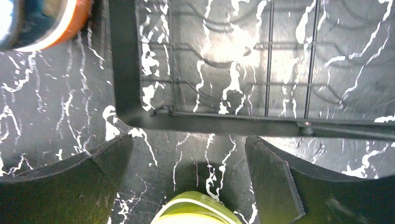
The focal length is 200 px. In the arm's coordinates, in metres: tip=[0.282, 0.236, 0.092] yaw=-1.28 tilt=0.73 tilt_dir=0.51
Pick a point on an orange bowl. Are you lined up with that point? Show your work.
Orange bowl: pixel (69, 21)
Going straight down, the gripper lands at: (202, 118)
Gap right in the image ≈ -0.107 m
Gap up in the image ≈ 0.093 m
Image right, in the arm's axes = (cos(yaw), sin(yaw)) = (cos(-1.28), sin(-1.28)) = (0.287, -0.958)
Image up, in the arm's axes = (-sin(yaw), cos(yaw)) = (0.958, 0.287)
Move = gap right × image right + gap up × image up = -0.107 × (0.287, -0.958) + 0.093 × (0.958, 0.287) = (0.058, 0.129) m
Goal = tip + move = (0.282, 0.236) + (0.058, 0.129) = (0.340, 0.365) m
Distance to move = √(0.058² + 0.129²) = 0.141 m
Lined up (within 0.02 m)? 0.141 ≥ 0.02, so no
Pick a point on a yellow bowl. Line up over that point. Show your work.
Yellow bowl: pixel (195, 210)
Going straight down, the gripper lands at: (202, 118)
Gap right in the image ≈ 0.002 m
Gap up in the image ≈ -0.074 m
Image right, in the arm's axes = (cos(yaw), sin(yaw)) = (cos(-1.28), sin(-1.28)) = (0.287, -0.958)
Image up, in the arm's axes = (-sin(yaw), cos(yaw)) = (0.958, 0.287)
Move = gap right × image right + gap up × image up = 0.002 × (0.287, -0.958) + (-0.074) × (0.958, 0.287) = (-0.070, -0.023) m
Goal = tip + move = (0.282, 0.236) + (-0.070, -0.023) = (0.212, 0.213) m
Distance to move = √((-0.070)² + (-0.023)²) = 0.074 m
Lined up already (within 0.02 m)? 0.074 ≥ 0.02, so no
